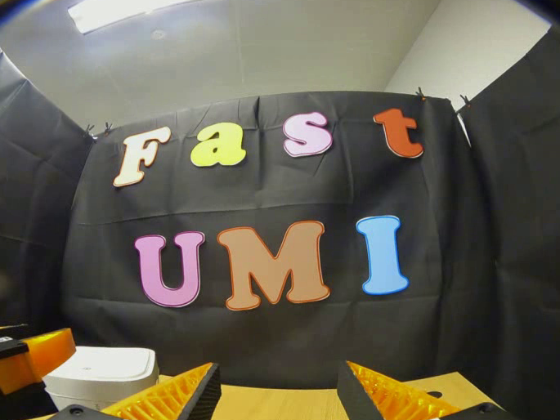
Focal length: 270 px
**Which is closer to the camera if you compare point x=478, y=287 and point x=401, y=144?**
point x=478, y=287

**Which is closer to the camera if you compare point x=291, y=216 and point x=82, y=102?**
point x=291, y=216

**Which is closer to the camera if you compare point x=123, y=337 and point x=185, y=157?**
point x=123, y=337

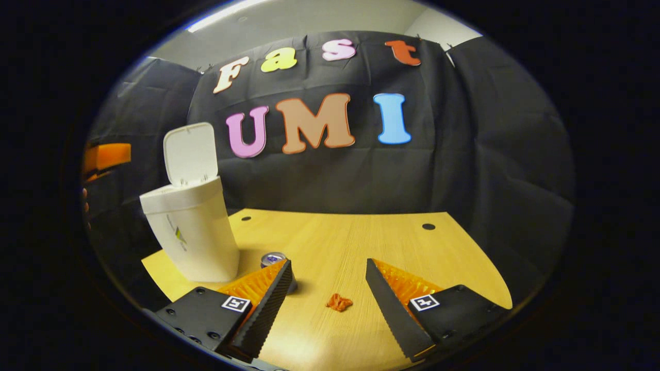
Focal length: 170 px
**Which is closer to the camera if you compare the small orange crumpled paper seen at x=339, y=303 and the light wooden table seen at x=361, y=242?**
small orange crumpled paper

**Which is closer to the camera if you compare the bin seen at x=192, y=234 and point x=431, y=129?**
bin seen at x=192, y=234

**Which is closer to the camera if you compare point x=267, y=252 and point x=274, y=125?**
point x=267, y=252

